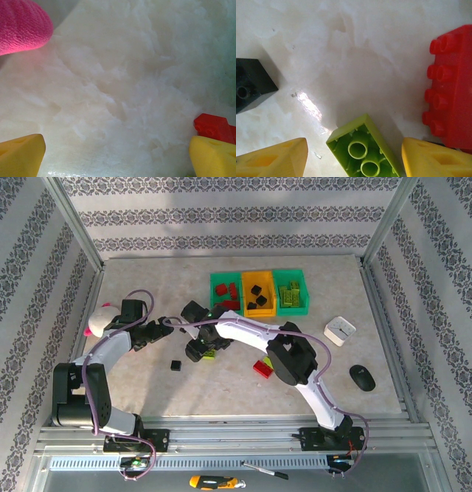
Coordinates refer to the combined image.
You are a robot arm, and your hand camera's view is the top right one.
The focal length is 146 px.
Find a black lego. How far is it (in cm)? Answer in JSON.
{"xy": [250, 89], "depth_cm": 10.3}
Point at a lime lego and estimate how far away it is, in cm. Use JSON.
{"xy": [363, 149], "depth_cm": 10.4}
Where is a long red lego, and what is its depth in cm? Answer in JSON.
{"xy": [449, 89], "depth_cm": 7.7}
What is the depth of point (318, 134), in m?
0.12
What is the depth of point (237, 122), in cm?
13.3
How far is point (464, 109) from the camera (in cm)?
7.4
